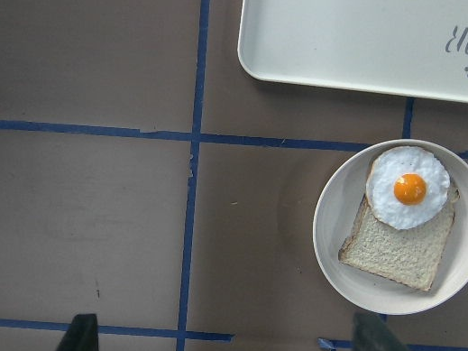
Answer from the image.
- Does the fried egg stretch wider than 22 centimeters? Answer yes or no.
- No.
- Looking at this photo, what's the depth of the bread?
- 47.1 centimeters.
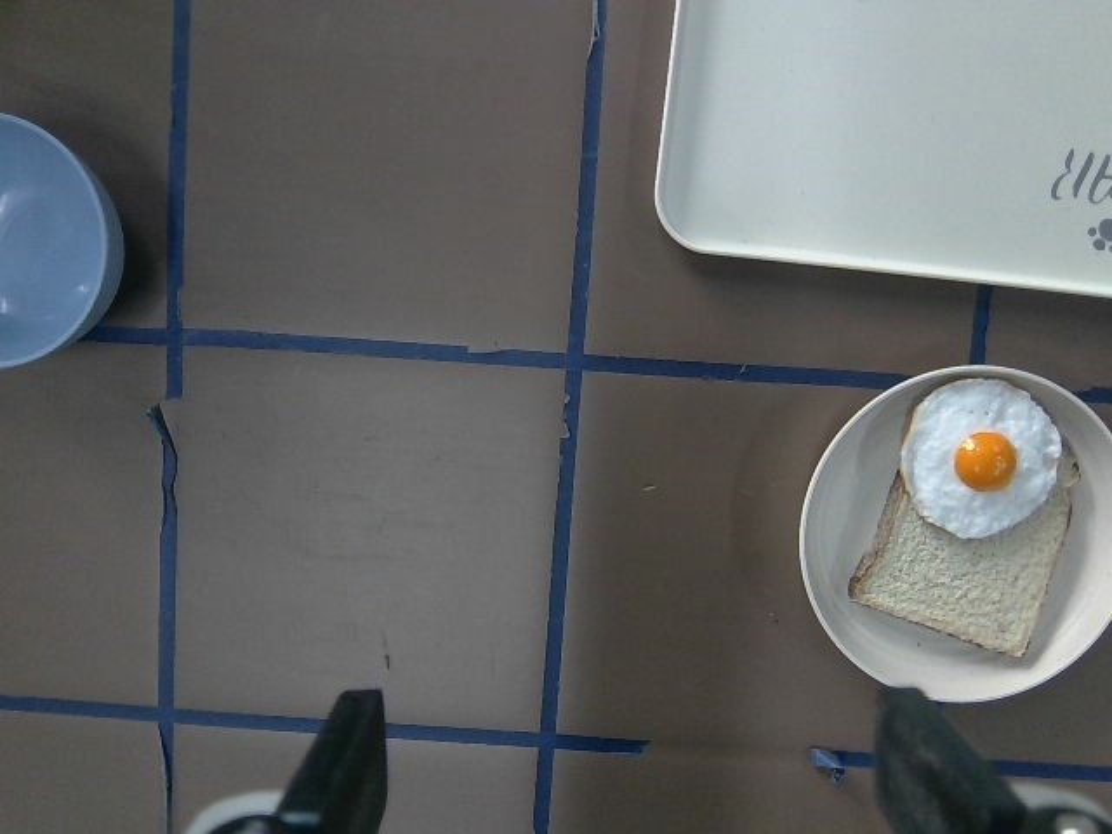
- Looking at this photo, what's the depth of the bread?
- 47.2 centimeters.
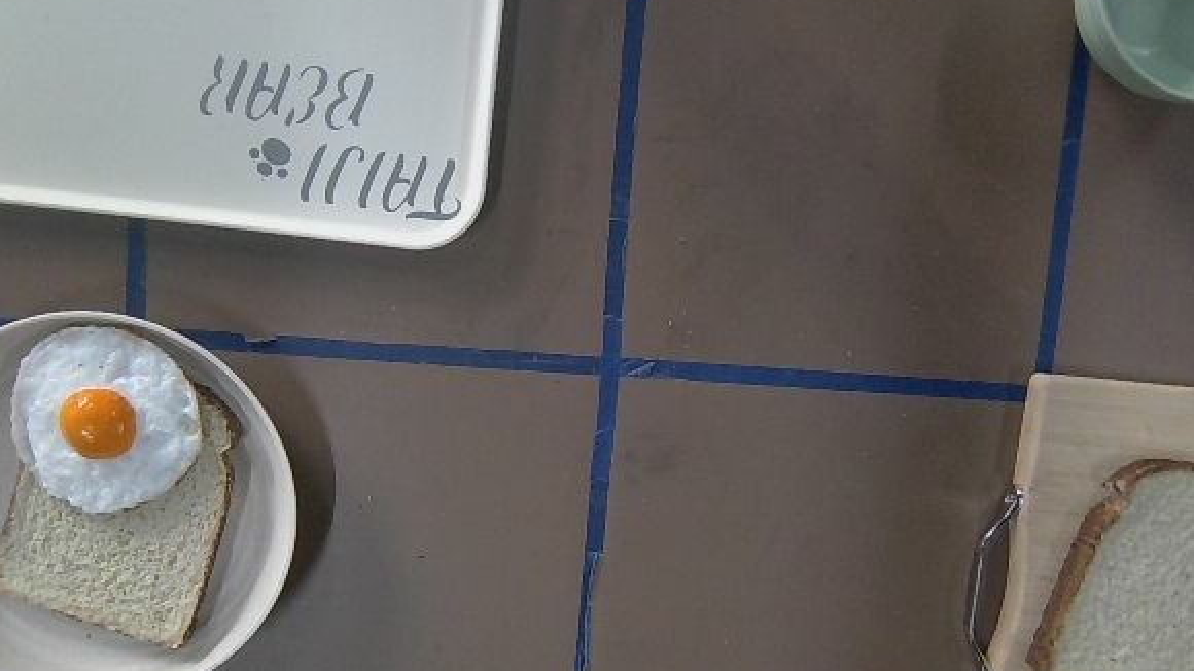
- Looking at this photo, what's the depth of the plate at [56, 655]?
- 48.9 centimeters.
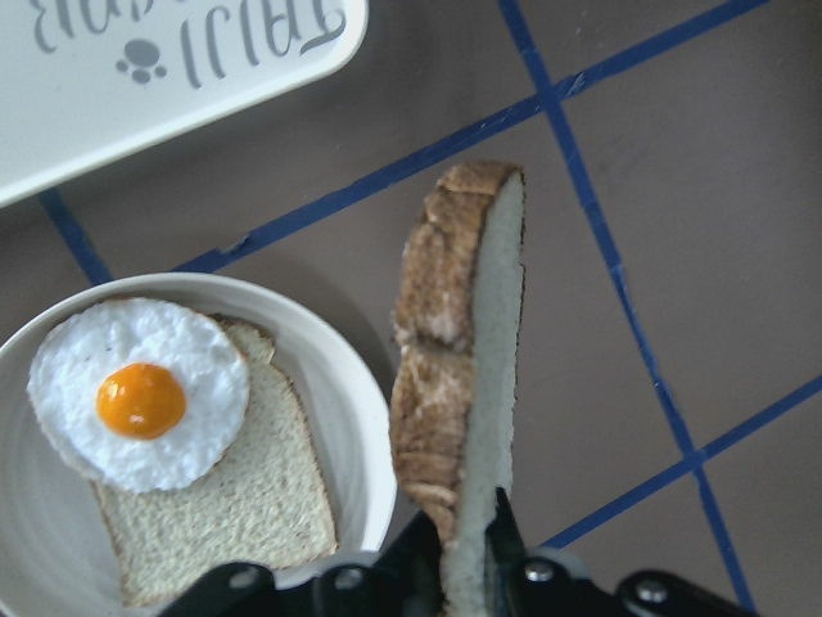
- Looking at this photo, what's the depth of the plate at [58, 564]?
- 28.5 centimeters.
